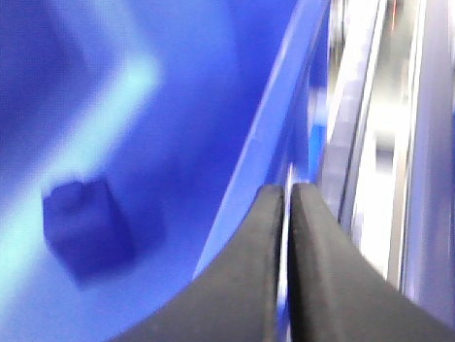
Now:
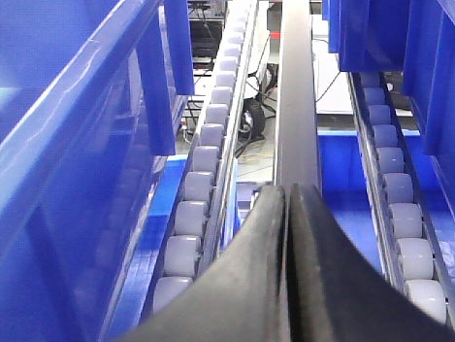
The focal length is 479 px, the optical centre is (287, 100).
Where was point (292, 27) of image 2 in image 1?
[433, 13]
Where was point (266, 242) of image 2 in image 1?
on the gripper
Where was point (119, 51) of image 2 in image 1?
[284, 132]
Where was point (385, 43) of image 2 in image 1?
out of view
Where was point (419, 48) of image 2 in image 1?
out of view
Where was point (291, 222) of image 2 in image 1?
on the gripper
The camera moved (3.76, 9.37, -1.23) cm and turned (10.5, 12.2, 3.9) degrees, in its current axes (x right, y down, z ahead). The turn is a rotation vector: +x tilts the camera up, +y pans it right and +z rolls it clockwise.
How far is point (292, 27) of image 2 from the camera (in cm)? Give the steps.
In image 1: (433, 13)
Lens distortion: small
Corrected for the turn = (433, 13) rotated by (-10.5, -12.2, -3.9) degrees = (322, 98)
Disparity in y = 98 - 27 = 71 px
Pixels from centre = 98 - 100 = -2 px
Depth = (focal length * move down - pixels from centre * move ahead) / disparity = (479 * 9.37 - (-2) * (-1.23)) / 71 = (4488.23 - 2.46) / 71 = 4485.77 / 71 = 63.2 cm
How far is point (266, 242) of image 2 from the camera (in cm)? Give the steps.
In image 1: it moves with the camera, so can't triangulate
Depth by eye ≈ 8.6 cm
